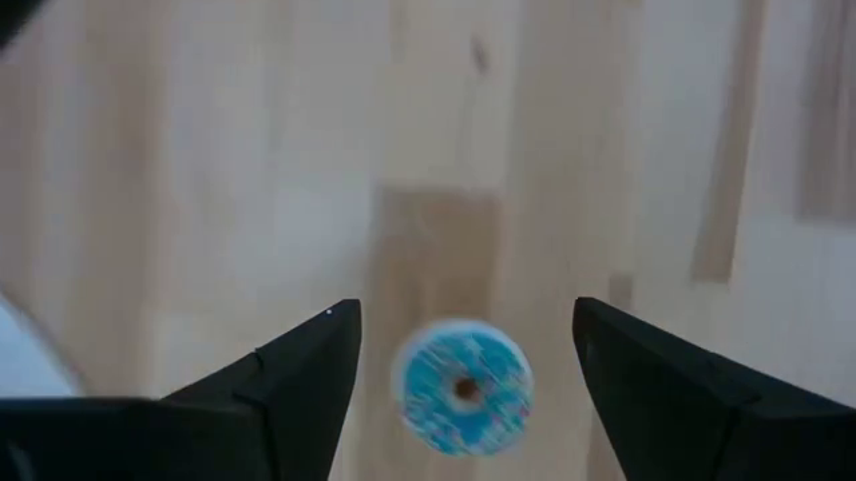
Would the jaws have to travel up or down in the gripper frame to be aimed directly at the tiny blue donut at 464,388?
down

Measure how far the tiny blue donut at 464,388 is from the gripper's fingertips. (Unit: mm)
51

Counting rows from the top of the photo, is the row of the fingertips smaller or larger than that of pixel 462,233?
larger

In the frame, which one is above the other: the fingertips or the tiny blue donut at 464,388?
the fingertips

